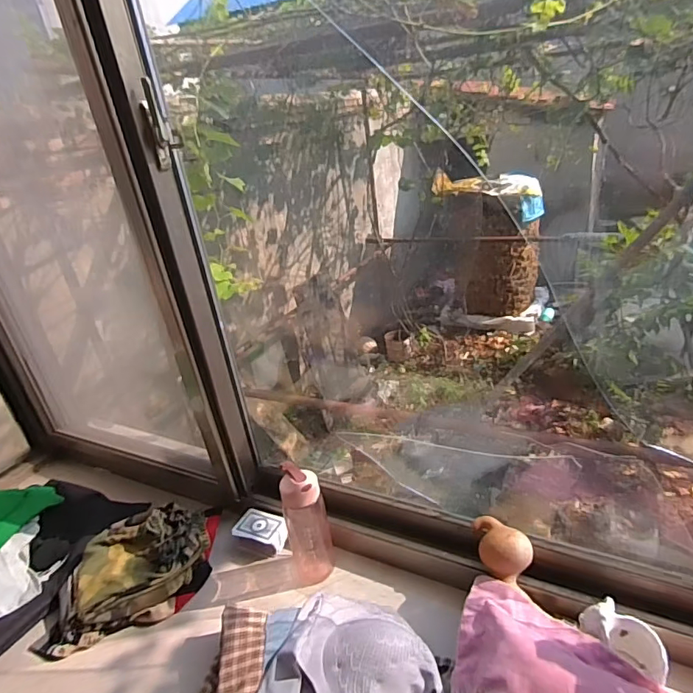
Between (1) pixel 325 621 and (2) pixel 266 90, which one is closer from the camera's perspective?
(1) pixel 325 621

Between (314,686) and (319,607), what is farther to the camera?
(319,607)

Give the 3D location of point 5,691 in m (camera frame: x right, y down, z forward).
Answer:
(-0.470, 0.479, 0.696)

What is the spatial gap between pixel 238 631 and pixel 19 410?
0.818m

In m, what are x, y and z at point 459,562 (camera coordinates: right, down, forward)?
(0.179, 0.336, 0.727)

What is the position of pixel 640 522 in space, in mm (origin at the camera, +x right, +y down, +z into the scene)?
(1401, 836, 2154)

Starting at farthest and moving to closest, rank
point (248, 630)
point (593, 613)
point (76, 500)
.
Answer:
1. point (76, 500)
2. point (248, 630)
3. point (593, 613)

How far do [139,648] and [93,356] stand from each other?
1.776 m

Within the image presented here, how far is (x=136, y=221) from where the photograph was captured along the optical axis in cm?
69.7

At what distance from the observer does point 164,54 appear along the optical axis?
1.826m

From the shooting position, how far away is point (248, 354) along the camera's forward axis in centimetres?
289.7

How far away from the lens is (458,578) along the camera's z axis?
2.382ft

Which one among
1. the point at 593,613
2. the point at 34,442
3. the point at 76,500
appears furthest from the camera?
the point at 34,442

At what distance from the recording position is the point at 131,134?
651 mm

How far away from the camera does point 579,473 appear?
2422 millimetres

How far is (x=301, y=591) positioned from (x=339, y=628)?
0.487 ft

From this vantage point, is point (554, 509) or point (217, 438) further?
point (554, 509)

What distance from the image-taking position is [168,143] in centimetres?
67.7

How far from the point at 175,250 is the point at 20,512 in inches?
22.54

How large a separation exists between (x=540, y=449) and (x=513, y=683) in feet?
7.874

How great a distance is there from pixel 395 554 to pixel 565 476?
6.789ft

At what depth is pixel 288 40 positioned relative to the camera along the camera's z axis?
2.405m

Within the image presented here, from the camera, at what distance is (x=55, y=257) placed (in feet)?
6.814
